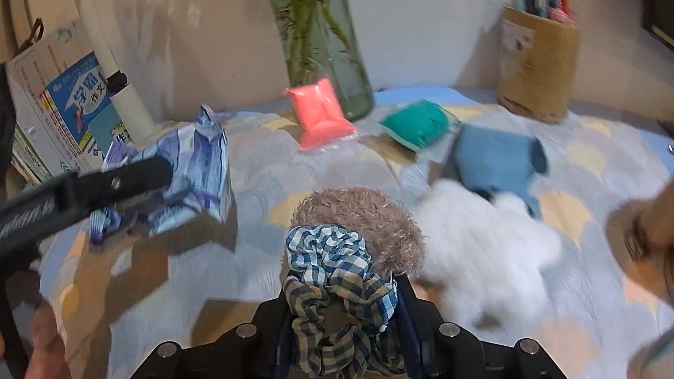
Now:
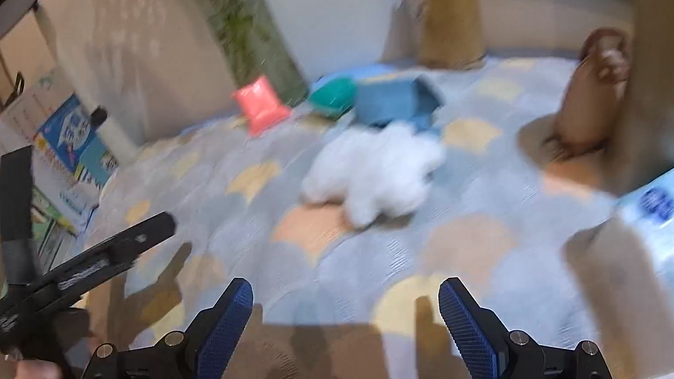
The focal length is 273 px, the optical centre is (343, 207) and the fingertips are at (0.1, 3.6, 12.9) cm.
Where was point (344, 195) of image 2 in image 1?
[447, 283]
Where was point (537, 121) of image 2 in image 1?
[621, 207]
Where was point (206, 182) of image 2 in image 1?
[238, 196]
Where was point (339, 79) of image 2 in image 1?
[423, 105]
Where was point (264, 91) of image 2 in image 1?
[326, 95]
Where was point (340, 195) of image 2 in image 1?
[442, 282]
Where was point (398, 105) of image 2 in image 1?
[510, 170]
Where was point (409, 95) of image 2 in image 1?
[525, 161]
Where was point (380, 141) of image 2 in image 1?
[499, 224]
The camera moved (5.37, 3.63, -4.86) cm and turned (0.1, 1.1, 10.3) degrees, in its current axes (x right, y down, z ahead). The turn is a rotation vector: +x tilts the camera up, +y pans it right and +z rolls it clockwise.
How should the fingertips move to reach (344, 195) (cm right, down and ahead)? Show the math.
Match in image 1: (447, 283)
Lens distortion: small
With the camera's turn undone = (447, 283) rotated by (-0.1, -1.1, -10.3) degrees = (453, 264)
Shift in x = 453 − 344 = 109 px
Pixels from centre = 453 − 343 = 110 px
Depth = (focal length × move right − pixels from centre × move ahead) / shift = (273 × 5.37 − 110 × (-4.86)) / 109 = (1466.01 − (-534.6)) / 109 = 2000.61 / 109 = 18.4 cm
Right of the camera = (x − centre x) × depth / focal length = (344 − 343) × 18.4 / 273 = 0.1 cm
Down from the camera = (y − centre y) × depth / focal length = (195 − 207) × 18.4 / 273 = -0.8 cm
Offset = (right, down, depth) − fingertips = (0.1, -0.8, 18.4) − (0.1, 3.6, 12.9) = (0.0, -4.4, 5.5) cm
If I closed now, would that point be between the fingertips? no
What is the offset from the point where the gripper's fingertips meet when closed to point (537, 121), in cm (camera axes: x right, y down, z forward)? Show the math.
Match in image 1: (621, 207)
Lens distortion: too large to triangulate
Depth ≈ 19.3 cm
Right of the camera ≈ 17.7 cm
Down from the camera ≈ -7.9 cm
Offset = (right, down, depth) − fingertips = (17.7, -7.9, 19.3) − (0.1, 3.6, 12.9) = (17.6, -11.5, 6.4) cm
If I closed now, would that point be between the fingertips? no
